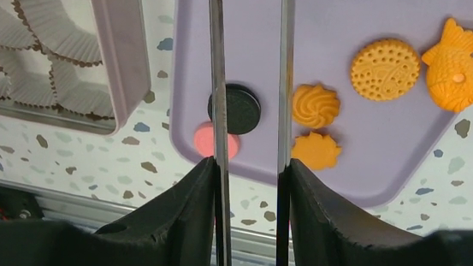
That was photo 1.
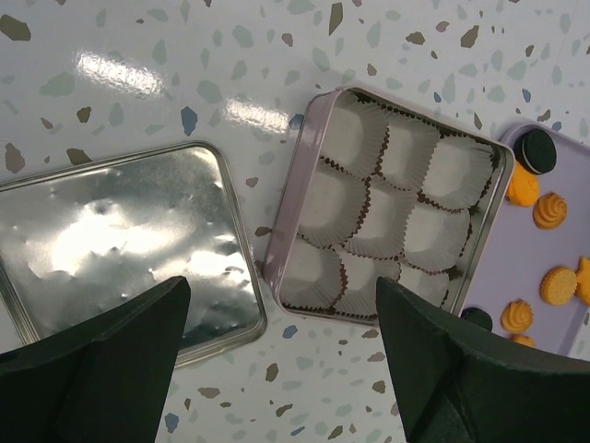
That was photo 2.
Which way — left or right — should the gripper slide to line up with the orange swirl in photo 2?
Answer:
right
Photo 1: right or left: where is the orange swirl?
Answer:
right
